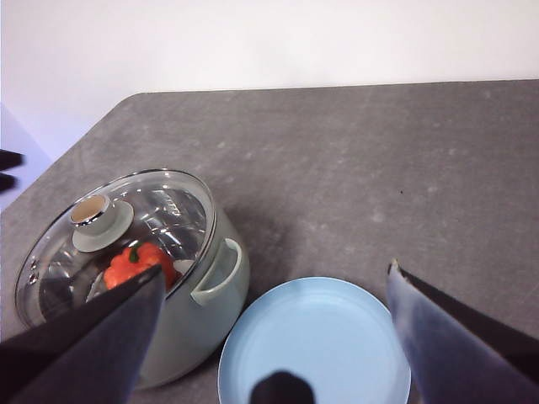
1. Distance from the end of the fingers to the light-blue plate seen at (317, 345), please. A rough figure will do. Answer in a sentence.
The straight-line distance between the gripper tips and the light-blue plate seen at (317, 345) is 33 centimetres.
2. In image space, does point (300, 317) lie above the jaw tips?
No.
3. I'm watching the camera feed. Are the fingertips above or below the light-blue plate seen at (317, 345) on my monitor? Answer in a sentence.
The fingertips appear above the light-blue plate seen at (317, 345) in the image.
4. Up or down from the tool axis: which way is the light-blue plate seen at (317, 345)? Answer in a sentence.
For pointing at the light-blue plate seen at (317, 345), the required vertical shift in the end effector's frame is down.
